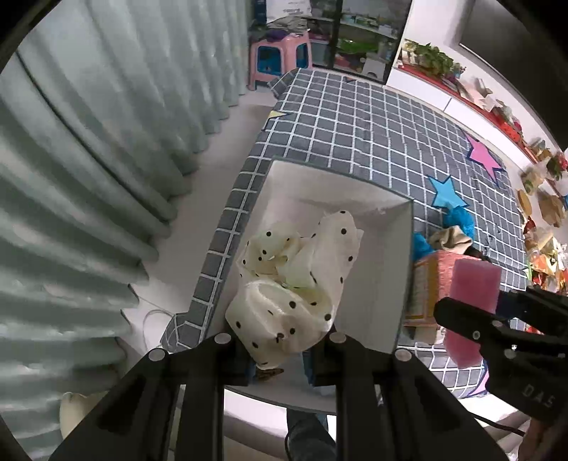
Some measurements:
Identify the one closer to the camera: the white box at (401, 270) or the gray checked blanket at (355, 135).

The white box.

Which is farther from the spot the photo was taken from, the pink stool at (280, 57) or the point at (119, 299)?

The pink stool at (280, 57).

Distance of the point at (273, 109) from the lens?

44.2 centimeters.

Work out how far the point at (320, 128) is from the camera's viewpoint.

41.9 centimeters.

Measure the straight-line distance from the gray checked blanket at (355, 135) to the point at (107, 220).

78.7 centimeters.

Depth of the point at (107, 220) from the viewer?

57.4 centimeters.

